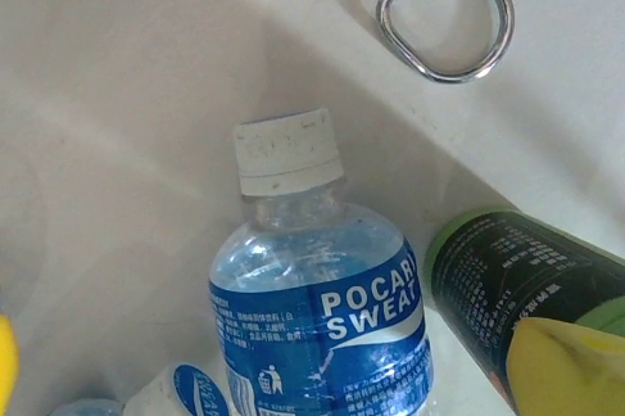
(1) Which sideways direction is away from the green-and-black bottle at <510, 266> for the gripper, left or right?
Solution: left
(2) Would a straight approach by the gripper come within 40 mm of the blue-labelled bottle at <324, 338>?
Solution: yes
(3) In the displayed image, does the green-and-black bottle at <510, 266> lie down or up relative to the blue-labelled bottle at <324, 338>?
Solution: up
(4) gripper goes 10 mm forward, fingertips past the blue-labelled bottle at <324, 338>?
Solution: no
(5) gripper goes 80 mm forward, fingertips past the green-and-black bottle at <510, 266>?
Solution: yes
